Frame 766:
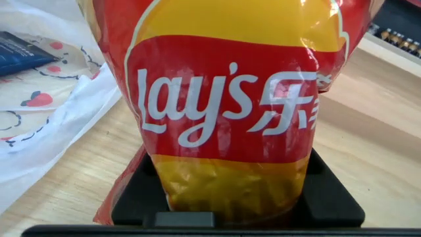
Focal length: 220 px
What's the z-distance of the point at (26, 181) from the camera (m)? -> The depth of the point at (26, 181) is 0.167 metres.
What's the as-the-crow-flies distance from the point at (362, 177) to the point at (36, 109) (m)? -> From the point at (362, 177) to the point at (36, 109) it is 0.500 metres.
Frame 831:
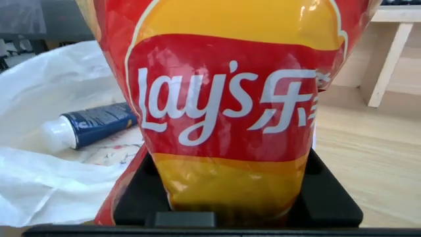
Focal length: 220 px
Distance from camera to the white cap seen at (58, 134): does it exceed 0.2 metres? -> Yep
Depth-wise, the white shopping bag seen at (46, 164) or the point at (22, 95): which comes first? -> Of the white shopping bag seen at (46, 164) and the point at (22, 95), the camera is closer to the white shopping bag seen at (46, 164).
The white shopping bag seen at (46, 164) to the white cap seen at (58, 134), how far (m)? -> Straight-line distance, the white shopping bag seen at (46, 164) to the white cap seen at (58, 134): 0.083 metres.
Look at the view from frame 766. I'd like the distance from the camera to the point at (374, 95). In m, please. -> From where the picture was taken, the point at (374, 95) is about 0.543 metres away.
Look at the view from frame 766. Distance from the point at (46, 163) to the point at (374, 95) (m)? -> Going straight from the point at (374, 95) to the point at (46, 163) covers 0.670 metres.
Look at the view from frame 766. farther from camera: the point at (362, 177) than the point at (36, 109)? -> Yep
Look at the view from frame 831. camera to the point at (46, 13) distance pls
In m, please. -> The distance from the camera to the point at (46, 13) comes out to 0.614 metres.
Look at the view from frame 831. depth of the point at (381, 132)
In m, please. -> Looking through the camera, the point at (381, 132) is about 0.353 metres away.
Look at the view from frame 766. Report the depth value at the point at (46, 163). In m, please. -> From where the picture was taken, the point at (46, 163) is about 0.179 metres away.
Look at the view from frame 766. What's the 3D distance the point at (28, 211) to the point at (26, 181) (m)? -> The distance from the point at (28, 211) to the point at (26, 181) is 0.029 metres.
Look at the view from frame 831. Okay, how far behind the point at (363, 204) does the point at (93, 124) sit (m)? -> The distance from the camera to the point at (93, 124) minus the distance to the point at (363, 204) comes out to 0.088 metres.
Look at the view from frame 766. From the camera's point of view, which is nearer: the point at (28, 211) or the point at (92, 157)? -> Depth-wise, of the point at (28, 211) and the point at (92, 157), the nearer is the point at (28, 211).
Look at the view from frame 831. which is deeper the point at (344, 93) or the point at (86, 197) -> Between the point at (86, 197) and the point at (344, 93), the one that lies farther from the camera is the point at (344, 93).
